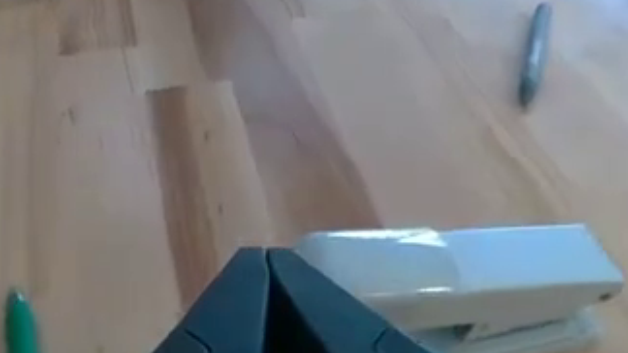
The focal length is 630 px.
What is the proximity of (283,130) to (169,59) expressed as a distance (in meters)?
0.082

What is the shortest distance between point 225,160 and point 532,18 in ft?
0.682

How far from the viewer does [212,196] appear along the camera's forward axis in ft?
0.886

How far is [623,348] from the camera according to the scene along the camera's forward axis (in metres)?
0.241

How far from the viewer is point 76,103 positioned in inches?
11.91

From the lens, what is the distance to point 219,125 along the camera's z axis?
301 millimetres

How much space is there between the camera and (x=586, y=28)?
380 mm

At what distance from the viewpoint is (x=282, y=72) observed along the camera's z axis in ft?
1.089

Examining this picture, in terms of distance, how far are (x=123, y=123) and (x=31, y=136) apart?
0.044m

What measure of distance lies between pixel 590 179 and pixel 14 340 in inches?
9.73

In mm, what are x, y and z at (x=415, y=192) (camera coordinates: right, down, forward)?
(42, 7, 283)

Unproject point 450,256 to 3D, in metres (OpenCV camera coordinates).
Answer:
(0.040, 0.024, 0.200)

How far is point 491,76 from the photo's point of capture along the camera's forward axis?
1.125 ft

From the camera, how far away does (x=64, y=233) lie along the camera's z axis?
0.248 metres

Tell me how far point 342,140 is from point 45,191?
0.137 m

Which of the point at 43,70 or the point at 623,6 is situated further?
the point at 623,6

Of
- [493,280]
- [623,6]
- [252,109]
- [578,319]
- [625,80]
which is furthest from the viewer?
[623,6]

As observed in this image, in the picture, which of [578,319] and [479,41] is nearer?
[578,319]

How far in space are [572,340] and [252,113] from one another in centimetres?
16.5

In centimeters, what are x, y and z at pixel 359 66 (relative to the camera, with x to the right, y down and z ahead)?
(2.2, -5.8, 34.0)

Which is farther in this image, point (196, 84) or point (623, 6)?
point (623, 6)

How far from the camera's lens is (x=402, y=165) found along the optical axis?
29.3 centimetres

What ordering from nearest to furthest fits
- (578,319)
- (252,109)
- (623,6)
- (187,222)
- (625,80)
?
1. (578,319)
2. (187,222)
3. (252,109)
4. (625,80)
5. (623,6)
